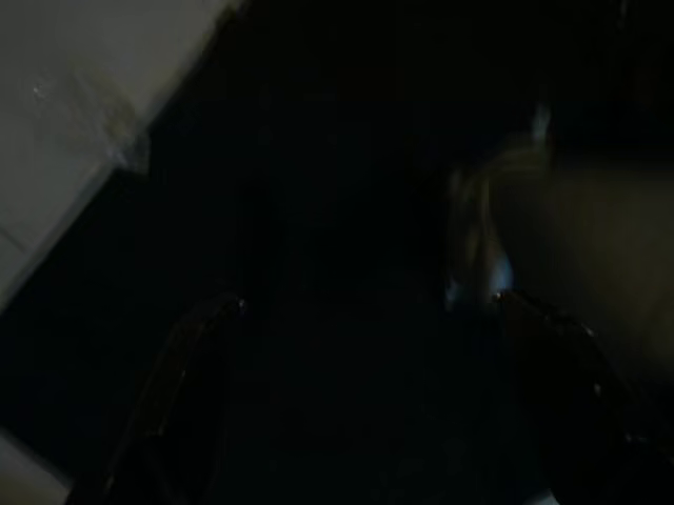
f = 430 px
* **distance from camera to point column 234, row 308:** 10 cm
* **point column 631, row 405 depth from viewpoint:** 7 cm
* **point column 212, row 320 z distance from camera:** 9 cm
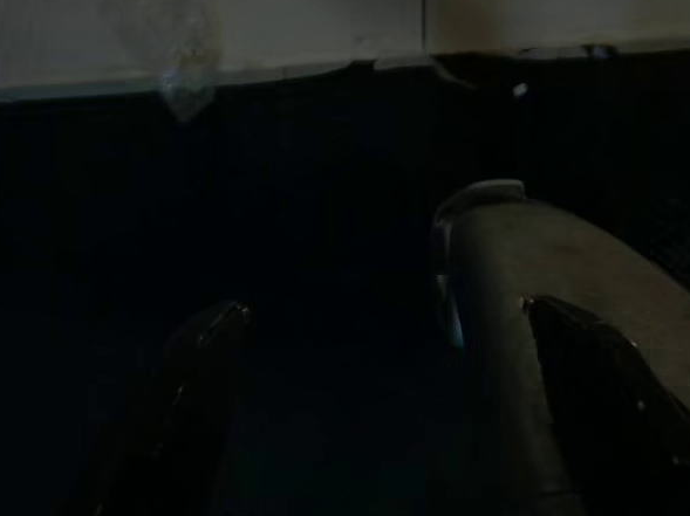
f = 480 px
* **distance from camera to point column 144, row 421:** 7 cm
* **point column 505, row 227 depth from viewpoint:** 18 cm
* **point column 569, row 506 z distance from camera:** 9 cm
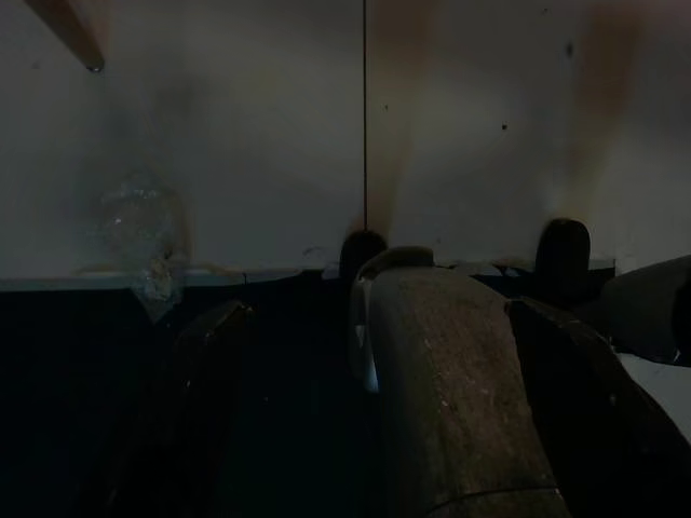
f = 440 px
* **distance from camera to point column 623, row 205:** 65 cm
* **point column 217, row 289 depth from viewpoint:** 62 cm
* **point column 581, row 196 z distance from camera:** 64 cm
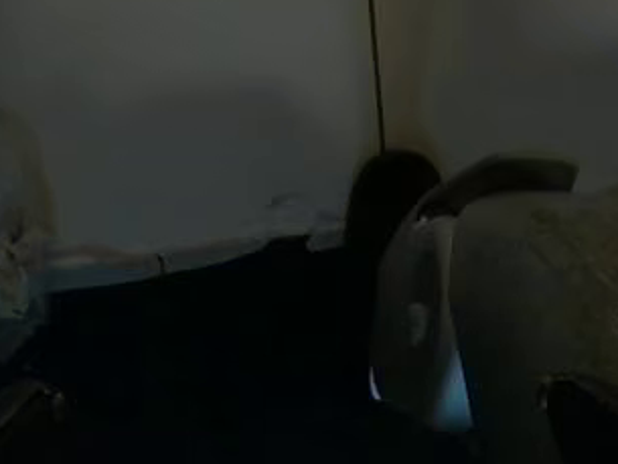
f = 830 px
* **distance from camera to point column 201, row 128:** 60 cm
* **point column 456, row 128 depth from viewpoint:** 62 cm
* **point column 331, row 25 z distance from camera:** 60 cm
